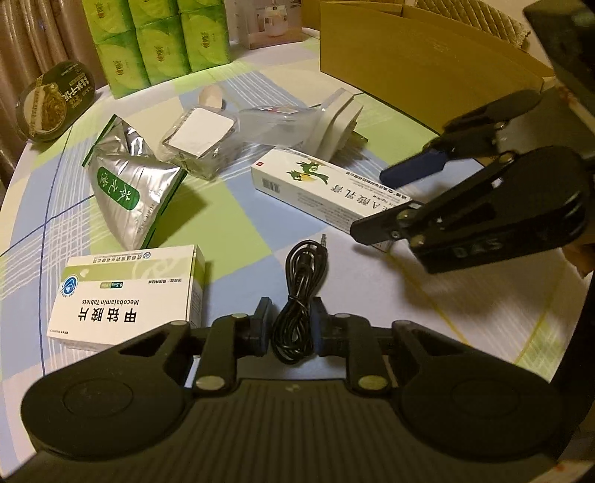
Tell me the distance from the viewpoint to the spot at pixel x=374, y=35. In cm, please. 27.8 cm.
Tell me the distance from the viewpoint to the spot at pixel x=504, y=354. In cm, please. 14.0 cm.
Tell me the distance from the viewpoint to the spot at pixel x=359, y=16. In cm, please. 27.4 cm.
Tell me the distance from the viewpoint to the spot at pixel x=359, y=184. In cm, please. 20.4 cm.
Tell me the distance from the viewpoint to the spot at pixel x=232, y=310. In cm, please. 17.4 cm.
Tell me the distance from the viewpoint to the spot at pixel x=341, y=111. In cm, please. 22.2 cm.
